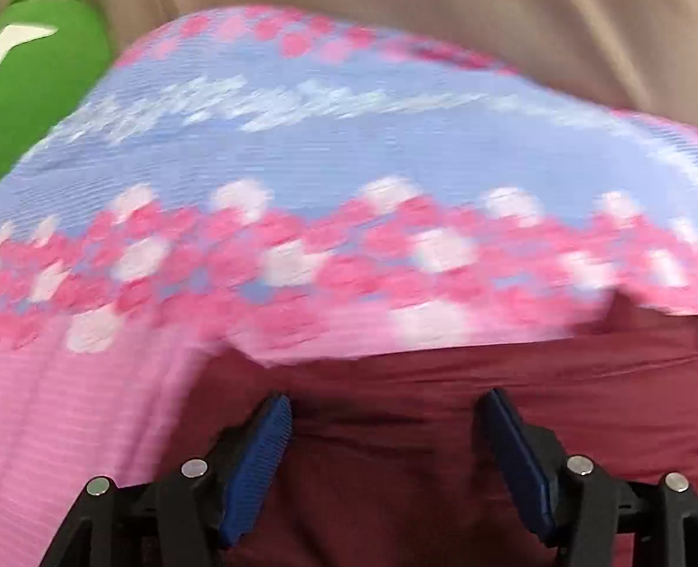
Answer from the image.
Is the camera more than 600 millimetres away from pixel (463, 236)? no
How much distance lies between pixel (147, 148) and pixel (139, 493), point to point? As the crow flies, pixel (147, 148) to pixel (139, 493) is 320 millimetres.
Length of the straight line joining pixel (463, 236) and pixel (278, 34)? From pixel (463, 236) to pixel (278, 34) it is 329 millimetres.
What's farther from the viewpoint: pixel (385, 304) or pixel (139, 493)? Depth comparison of pixel (385, 304) and pixel (139, 493): the farther is pixel (385, 304).
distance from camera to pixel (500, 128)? Looking through the camera, pixel (500, 128) is about 292 millimetres away.
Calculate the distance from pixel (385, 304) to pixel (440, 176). Pixel (385, 304) and pixel (440, 176) sit about 130 millimetres from each other.
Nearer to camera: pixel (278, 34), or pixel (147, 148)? Of pixel (278, 34) and pixel (147, 148), the camera is closer to pixel (147, 148).
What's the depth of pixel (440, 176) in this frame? From the viewpoint of this photo, pixel (440, 176) is 270 millimetres away.
